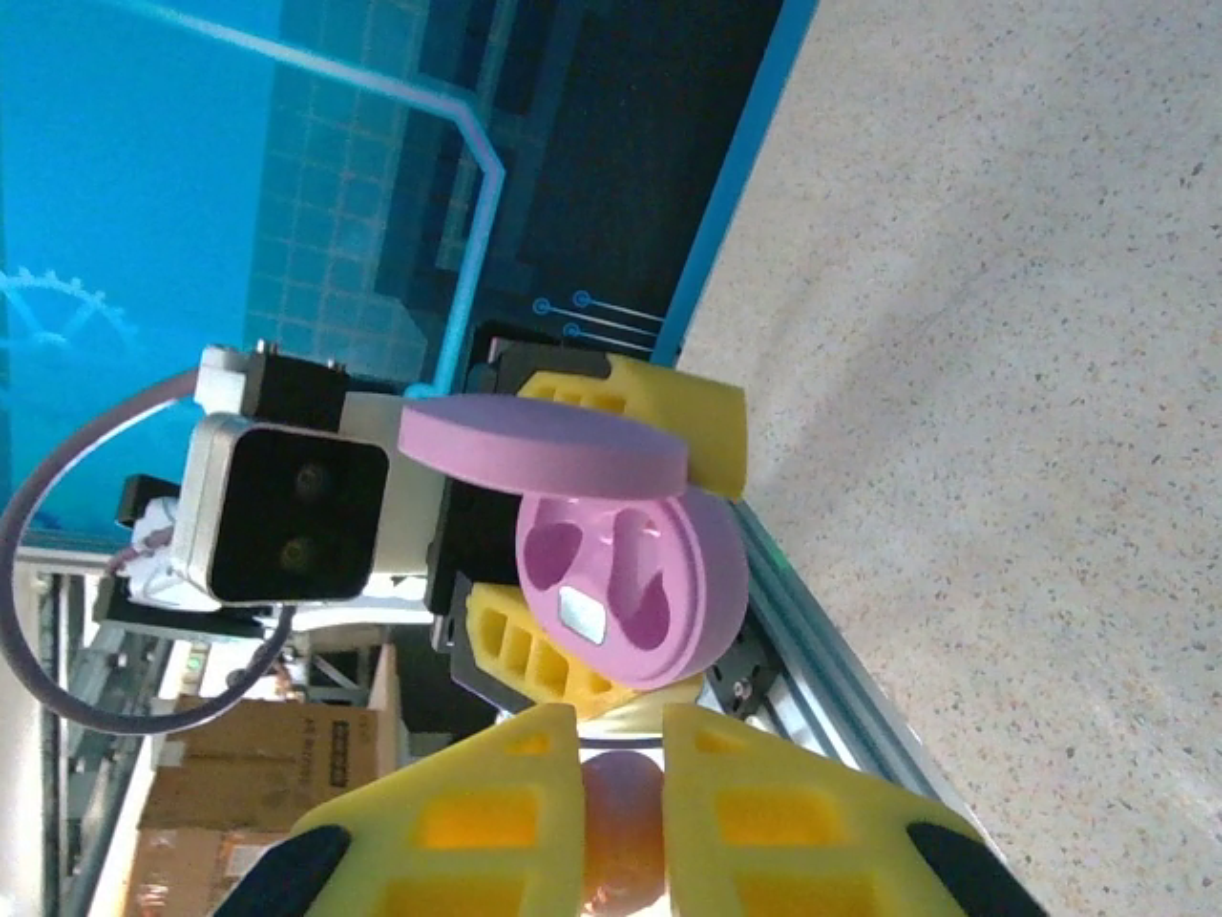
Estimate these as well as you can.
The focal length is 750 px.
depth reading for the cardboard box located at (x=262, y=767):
186.5 cm
